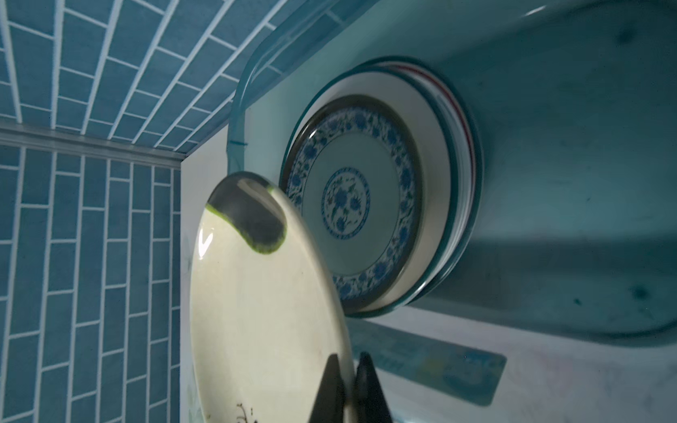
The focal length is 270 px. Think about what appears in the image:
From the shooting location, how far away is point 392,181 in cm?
19.1

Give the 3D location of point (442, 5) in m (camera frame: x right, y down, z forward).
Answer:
(0.086, -0.158, 0.223)

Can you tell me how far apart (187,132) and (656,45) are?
672 mm

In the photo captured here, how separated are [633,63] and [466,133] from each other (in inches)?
3.45

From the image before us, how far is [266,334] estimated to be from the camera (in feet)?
0.454

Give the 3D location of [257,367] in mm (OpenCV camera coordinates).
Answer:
(-42, 76, 144)

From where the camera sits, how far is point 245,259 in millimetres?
144

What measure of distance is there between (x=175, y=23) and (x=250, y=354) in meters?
0.354

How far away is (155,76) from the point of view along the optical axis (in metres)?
0.405

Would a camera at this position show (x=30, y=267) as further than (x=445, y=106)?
Yes

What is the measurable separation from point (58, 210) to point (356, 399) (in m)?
0.724

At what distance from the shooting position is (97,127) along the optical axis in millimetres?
538

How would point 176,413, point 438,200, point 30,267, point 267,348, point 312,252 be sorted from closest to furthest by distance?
point 312,252 < point 267,348 < point 438,200 < point 30,267 < point 176,413

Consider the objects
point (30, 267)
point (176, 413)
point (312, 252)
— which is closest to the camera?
point (312, 252)

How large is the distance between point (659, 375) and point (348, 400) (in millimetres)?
170

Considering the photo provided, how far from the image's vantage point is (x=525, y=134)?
177 mm

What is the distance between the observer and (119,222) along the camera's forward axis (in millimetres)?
608

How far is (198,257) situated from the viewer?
167 millimetres

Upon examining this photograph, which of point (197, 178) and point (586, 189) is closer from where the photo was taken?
point (586, 189)

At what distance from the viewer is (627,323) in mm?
142

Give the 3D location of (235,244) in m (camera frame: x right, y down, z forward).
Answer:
(-0.055, 0.016, 0.147)

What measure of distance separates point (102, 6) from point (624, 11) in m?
0.444

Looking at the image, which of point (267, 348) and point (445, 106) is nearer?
point (267, 348)
